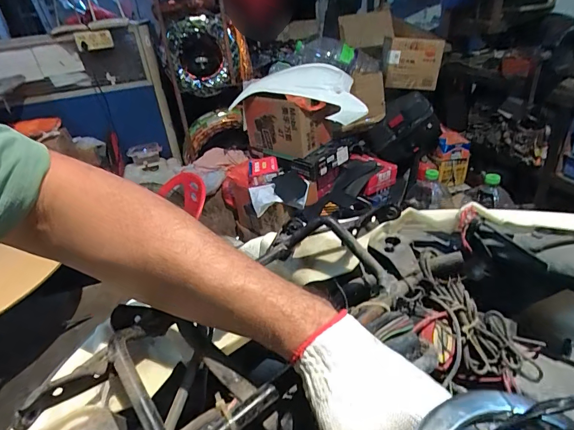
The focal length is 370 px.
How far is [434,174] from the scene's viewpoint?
1968mm

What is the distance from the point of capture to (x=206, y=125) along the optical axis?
97.97 inches

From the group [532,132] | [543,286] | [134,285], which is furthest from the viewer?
[532,132]

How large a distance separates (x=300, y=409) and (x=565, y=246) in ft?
0.96

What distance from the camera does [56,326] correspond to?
6.230 feet

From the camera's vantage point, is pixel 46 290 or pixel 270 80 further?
pixel 46 290

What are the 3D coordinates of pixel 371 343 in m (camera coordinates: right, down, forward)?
(0.059, 0.090, 0.261)

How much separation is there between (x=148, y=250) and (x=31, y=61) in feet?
8.51

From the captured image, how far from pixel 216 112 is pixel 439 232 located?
222.4 cm

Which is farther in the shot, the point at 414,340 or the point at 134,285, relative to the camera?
the point at 414,340

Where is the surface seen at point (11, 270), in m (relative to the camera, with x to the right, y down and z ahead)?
(-0.845, 0.171, 1.149)

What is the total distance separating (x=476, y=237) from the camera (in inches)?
14.78

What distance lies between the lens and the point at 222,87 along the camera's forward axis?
7.675 ft

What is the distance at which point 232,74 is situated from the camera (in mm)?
2327

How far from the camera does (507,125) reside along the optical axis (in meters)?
2.14

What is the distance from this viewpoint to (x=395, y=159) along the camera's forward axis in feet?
7.89

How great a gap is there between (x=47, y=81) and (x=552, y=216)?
105.26 inches

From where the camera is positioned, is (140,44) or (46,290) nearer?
(46,290)

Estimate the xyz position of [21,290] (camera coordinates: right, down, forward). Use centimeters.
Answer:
(-82.2, 23.4, 115.9)

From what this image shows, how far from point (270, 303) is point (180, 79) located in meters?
2.32

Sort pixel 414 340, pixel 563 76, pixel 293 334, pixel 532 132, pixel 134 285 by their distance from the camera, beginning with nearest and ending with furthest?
1. pixel 293 334
2. pixel 134 285
3. pixel 414 340
4. pixel 563 76
5. pixel 532 132

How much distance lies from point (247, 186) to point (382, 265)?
1.54m

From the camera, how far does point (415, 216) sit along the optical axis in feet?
1.38
